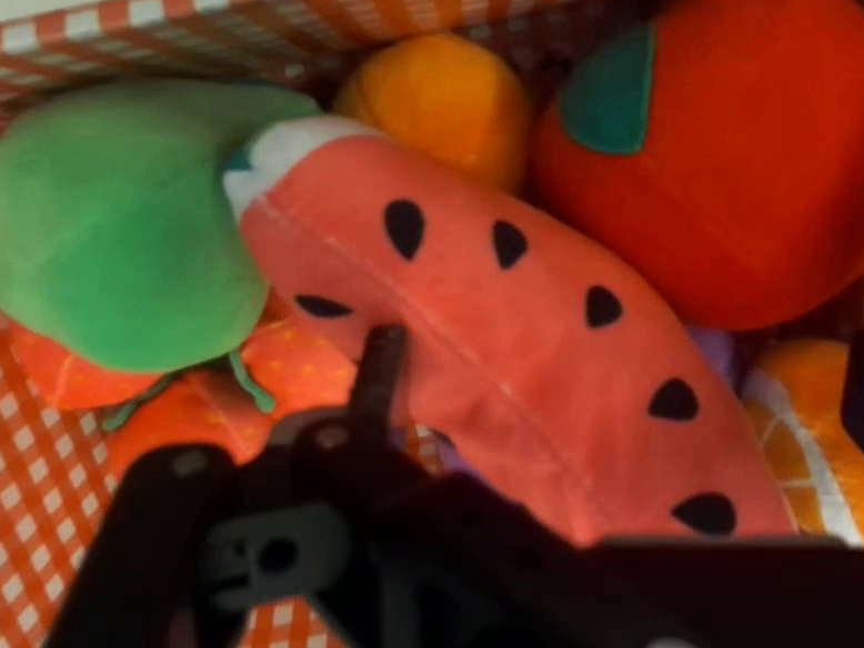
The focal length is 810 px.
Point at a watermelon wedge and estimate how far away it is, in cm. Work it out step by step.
Pixel: (519, 333)
Opposite edges: (451, 445), (589, 239)
Size in the image = sqrt((589 - 451)^2 + (445 - 239)^2) = 248 px
Real size: about 4.8 cm
Distance from the camera = focal length * real size / size in the image = 810 * 4.8 / 248 = 15.7 cm
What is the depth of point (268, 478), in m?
0.114
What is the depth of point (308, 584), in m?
0.117
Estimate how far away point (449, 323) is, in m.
0.142
